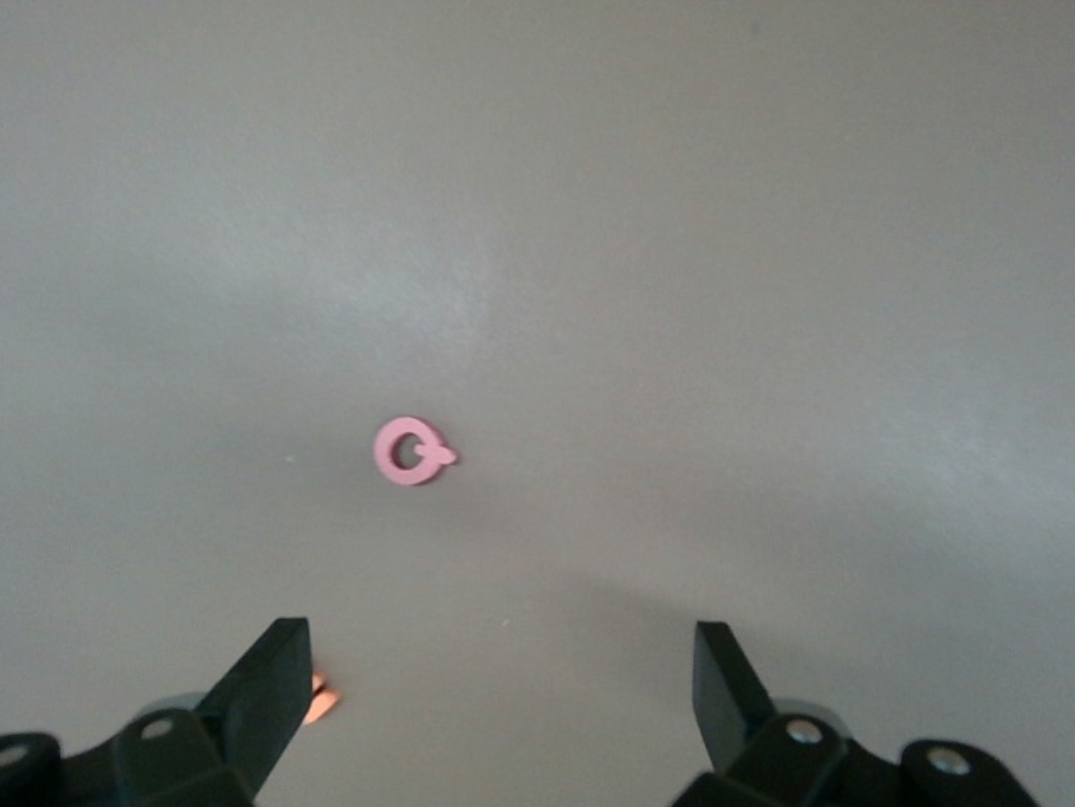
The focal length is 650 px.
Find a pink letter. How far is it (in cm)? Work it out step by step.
Pixel: (412, 451)
Opposite edges: (385, 425), (434, 479)
Size in pixels = sqrt((434 - 385)**2 + (479 - 425)**2) = 73 px
Actual size ~ 3.6 cm
Distance = focal length * actual size / size in pixels = 650 * 3.6 / 73 = 32.1 cm
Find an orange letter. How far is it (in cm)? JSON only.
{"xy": [328, 693], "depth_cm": 32.7}
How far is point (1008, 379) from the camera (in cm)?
28.9
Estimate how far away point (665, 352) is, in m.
0.31
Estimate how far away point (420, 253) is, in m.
0.32
